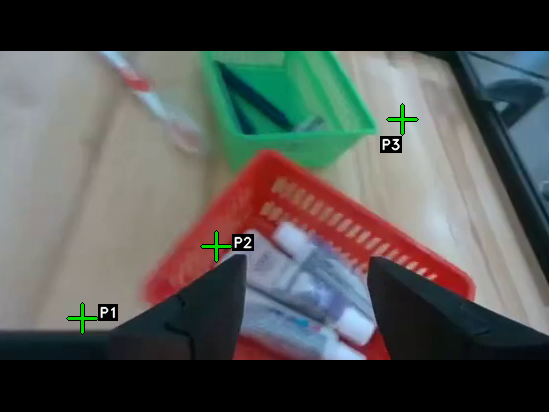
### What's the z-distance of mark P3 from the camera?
35.3 cm

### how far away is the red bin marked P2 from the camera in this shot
18.9 cm

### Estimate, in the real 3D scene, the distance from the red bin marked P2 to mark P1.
8.0 cm

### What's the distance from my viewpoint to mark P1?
17.5 cm

